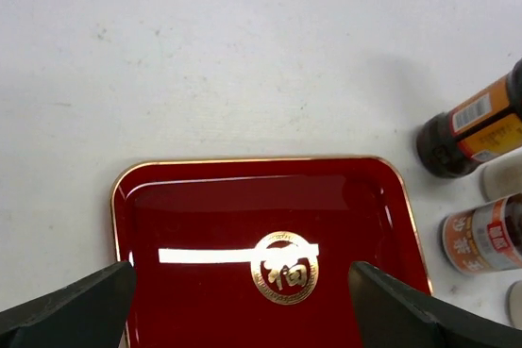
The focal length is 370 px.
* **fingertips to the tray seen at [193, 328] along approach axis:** 0.023 meters
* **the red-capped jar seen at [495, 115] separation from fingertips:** 0.265 meters
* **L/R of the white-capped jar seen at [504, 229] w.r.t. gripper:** Right
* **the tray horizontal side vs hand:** Left
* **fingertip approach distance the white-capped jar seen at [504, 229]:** 0.099 meters
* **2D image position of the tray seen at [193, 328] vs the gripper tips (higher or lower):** Lower
